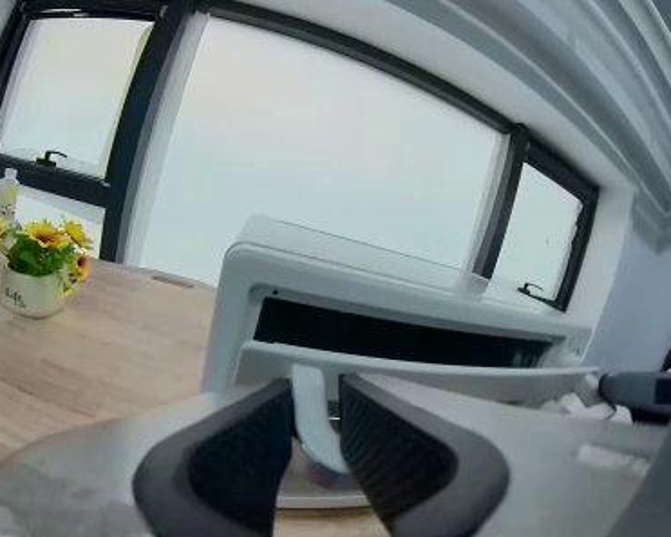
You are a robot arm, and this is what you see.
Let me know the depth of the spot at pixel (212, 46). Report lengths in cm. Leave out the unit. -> 80.5
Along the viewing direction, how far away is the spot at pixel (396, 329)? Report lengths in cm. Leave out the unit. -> 21.2
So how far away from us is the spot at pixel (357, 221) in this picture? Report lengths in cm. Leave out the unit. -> 115.6
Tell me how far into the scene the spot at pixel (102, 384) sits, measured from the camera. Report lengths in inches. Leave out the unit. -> 11.4
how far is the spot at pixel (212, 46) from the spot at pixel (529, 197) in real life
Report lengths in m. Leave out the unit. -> 1.723
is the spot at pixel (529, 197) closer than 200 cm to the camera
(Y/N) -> Y.
